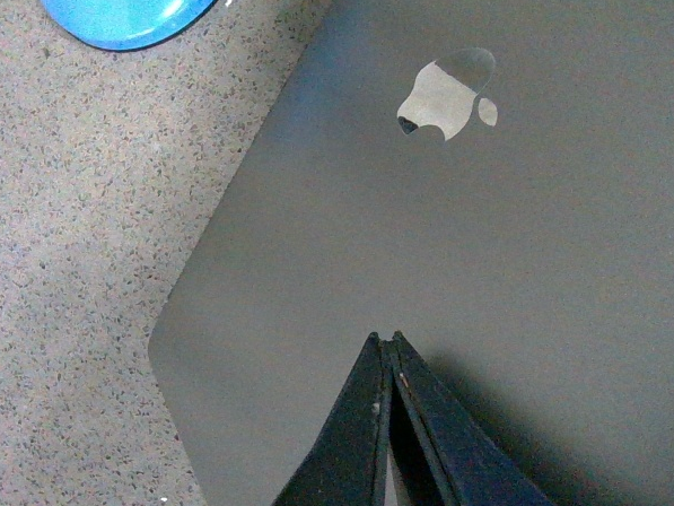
Q: Quick one: depth of point x=47, y=11?
(a) 0.158 metres
(b) 0.422 metres
(c) 0.097 metres
(d) 0.259 metres
A: d
Q: I'd like the distance from the camera to point x=191, y=34.
(a) 0.157 metres
(b) 0.102 metres
(c) 0.241 metres
A: c
Q: Is it the case that point x=451, y=410 lies farther from the camera than point x=59, y=434?
(a) Yes
(b) No
A: b
Q: Of the two, point x=162, y=352 and point x=376, y=417, which one is farther back?
(a) point x=376, y=417
(b) point x=162, y=352
A: b
Q: depth of point x=574, y=374
(a) 0.086 metres
(b) 0.132 metres
A: a
